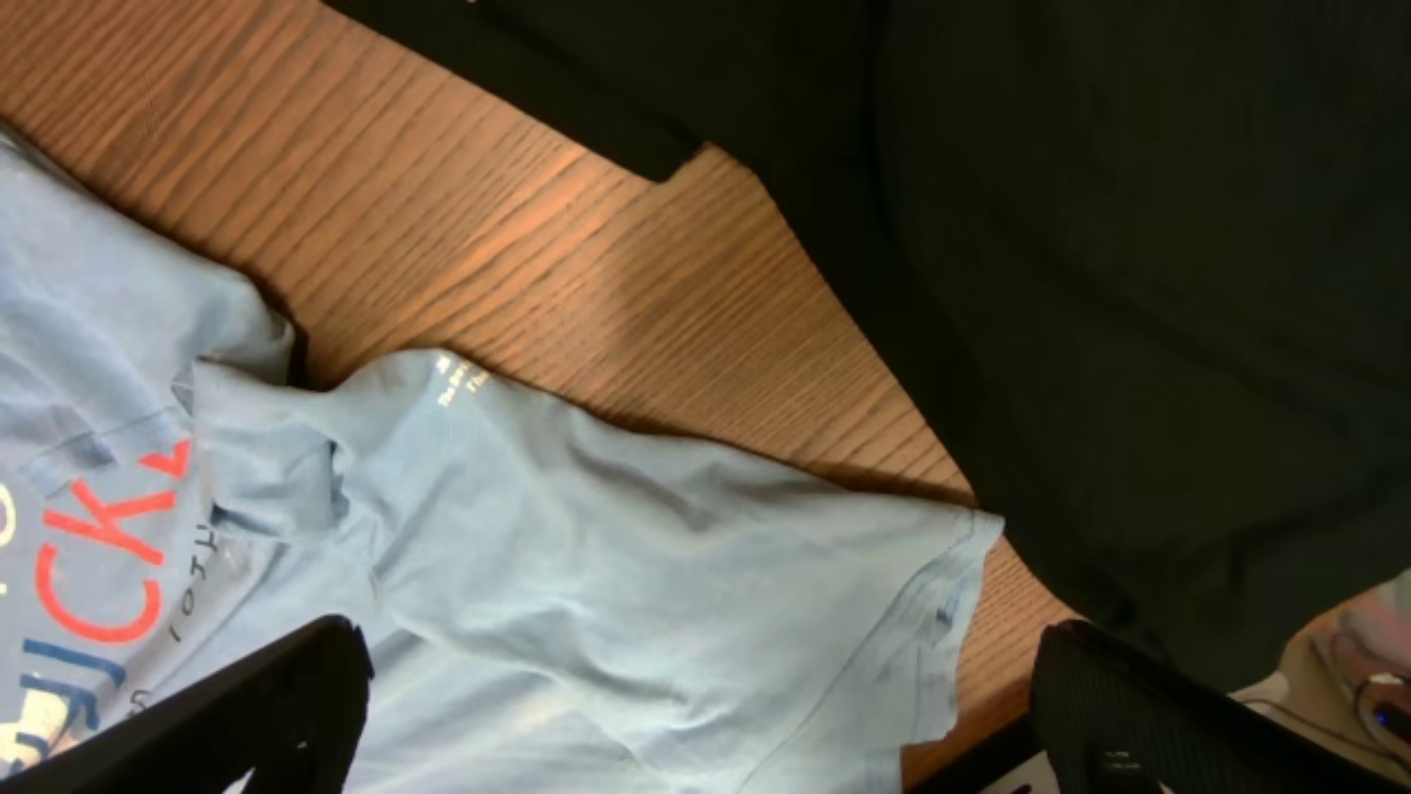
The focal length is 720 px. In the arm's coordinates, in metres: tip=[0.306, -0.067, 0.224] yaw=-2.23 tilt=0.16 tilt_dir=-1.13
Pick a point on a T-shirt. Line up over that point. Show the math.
T-shirt: pixel (664, 618)
Spot straight below the gripper: (664, 325)
Gap right in the image ≈ -0.001 m
Gap up in the image ≈ -0.145 m
Image right, in the arm's axes = (cos(yaw), sin(yaw)) = (cos(-2.23), sin(-2.23)) = (-0.612, -0.790)
Image up, in the arm's axes = (-sin(yaw), cos(yaw)) = (0.790, -0.612)
Move = gap right × image right + gap up × image up = -0.001 × (-0.612, -0.790) + (-0.145) × (0.790, -0.612) = (-0.114, 0.090) m
Target = tip + move = (0.306, -0.067) + (-0.114, 0.090) = (0.192, 0.023) m
Length of the move = √((-0.114)² + 0.090²) = 0.145 m
Lined up before moving (within 0.02 m)? 0.145 ≥ 0.02, so no
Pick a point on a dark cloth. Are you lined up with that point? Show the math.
Dark cloth: pixel (1090, 184)
Spot straight below the gripper: (664, 325)
Gap right in the image ≈ 0.182 m
Gap up in the image ≈ 0.061 m
Image right, in the arm's axes = (cos(yaw), sin(yaw)) = (cos(-2.23), sin(-2.23)) = (-0.612, -0.790)
Image up, in the arm's axes = (-sin(yaw), cos(yaw)) = (0.790, -0.612)
Move = gap right × image right + gap up × image up = 0.182 × (-0.612, -0.790) + 0.061 × (0.790, -0.612) = (-0.063, -0.181) m
Target = tip + move = (0.306, -0.067) + (-0.063, -0.181) = (0.243, -0.248) m
Length of the move = √((-0.063)² + (-0.181)²) = 0.192 m
Lined up (within 0.02 m)? 0.192 ≥ 0.02, so no
